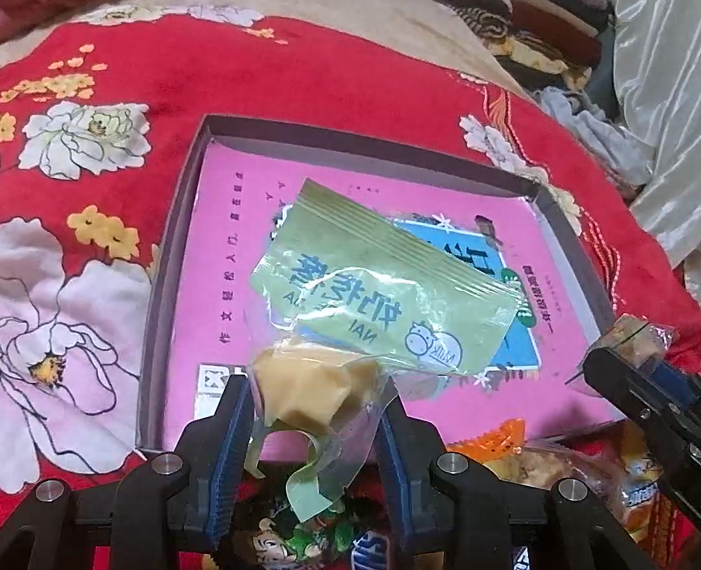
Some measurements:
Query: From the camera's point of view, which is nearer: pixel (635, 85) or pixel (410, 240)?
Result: pixel (410, 240)
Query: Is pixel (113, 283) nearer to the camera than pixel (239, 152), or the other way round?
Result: pixel (113, 283)
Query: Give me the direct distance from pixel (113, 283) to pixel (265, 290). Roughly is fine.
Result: 108 mm
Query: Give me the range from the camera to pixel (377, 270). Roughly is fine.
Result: 121 mm
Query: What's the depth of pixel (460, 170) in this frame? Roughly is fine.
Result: 324 mm
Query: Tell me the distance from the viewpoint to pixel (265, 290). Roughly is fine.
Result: 121 mm
